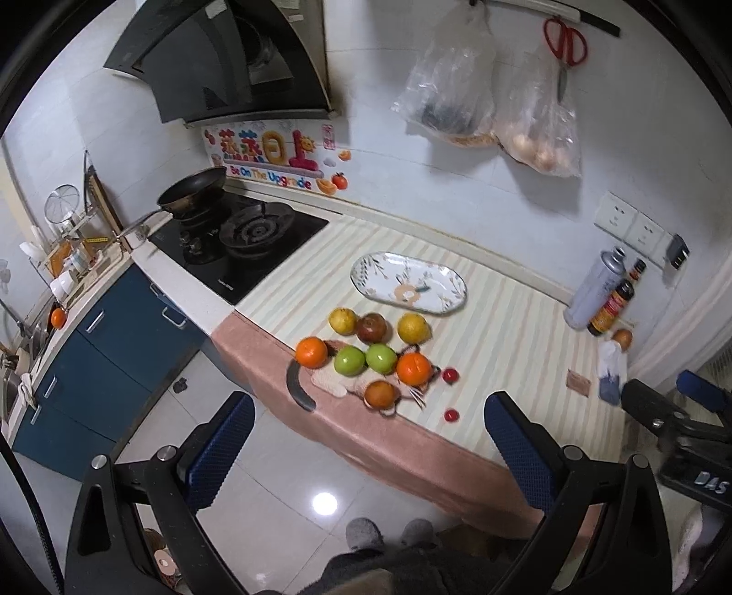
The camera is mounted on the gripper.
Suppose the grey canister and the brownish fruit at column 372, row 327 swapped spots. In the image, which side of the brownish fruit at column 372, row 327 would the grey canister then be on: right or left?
Left.
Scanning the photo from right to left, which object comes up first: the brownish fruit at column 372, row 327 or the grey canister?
The grey canister.
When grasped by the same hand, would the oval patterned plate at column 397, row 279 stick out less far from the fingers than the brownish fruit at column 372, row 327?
No.
